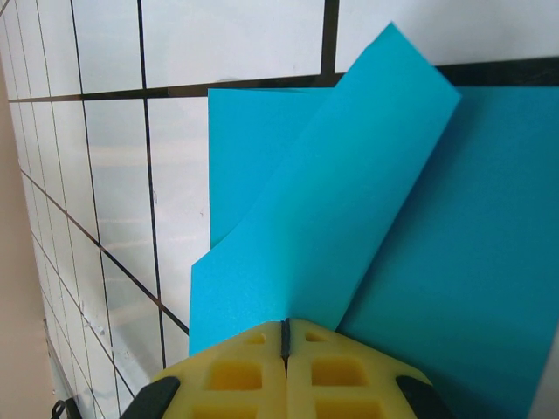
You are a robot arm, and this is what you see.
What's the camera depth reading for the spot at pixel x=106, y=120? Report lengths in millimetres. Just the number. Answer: 187
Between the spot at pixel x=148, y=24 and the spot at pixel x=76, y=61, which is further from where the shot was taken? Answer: spot at pixel x=76, y=61
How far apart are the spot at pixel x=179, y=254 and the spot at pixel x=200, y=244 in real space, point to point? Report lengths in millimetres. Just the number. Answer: 20
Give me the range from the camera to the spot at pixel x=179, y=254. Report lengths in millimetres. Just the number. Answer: 144
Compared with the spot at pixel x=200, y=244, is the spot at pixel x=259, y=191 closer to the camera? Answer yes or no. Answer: Yes.
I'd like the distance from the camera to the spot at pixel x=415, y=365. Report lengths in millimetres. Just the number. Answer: 69
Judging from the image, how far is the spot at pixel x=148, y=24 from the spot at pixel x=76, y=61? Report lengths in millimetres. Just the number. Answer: 113
